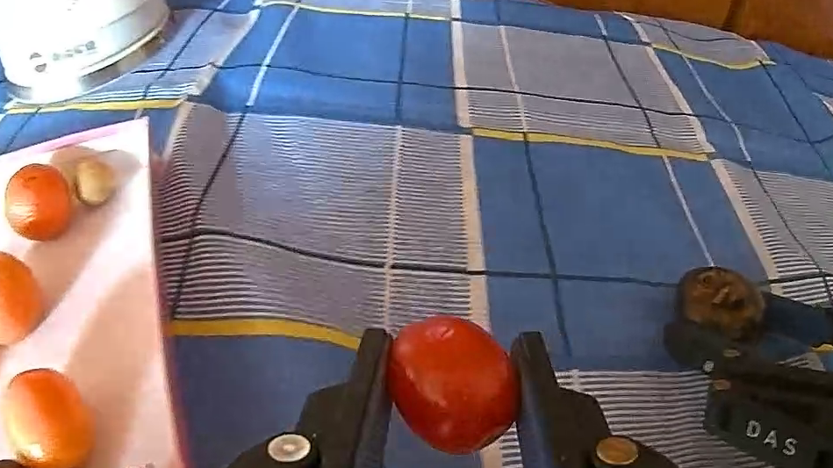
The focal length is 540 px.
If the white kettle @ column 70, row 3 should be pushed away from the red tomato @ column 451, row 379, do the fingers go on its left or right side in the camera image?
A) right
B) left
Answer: A
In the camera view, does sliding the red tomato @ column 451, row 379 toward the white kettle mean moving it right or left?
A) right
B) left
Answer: B
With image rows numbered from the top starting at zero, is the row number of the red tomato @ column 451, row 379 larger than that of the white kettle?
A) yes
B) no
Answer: A
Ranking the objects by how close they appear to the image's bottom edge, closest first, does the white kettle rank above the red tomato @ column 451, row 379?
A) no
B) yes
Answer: A
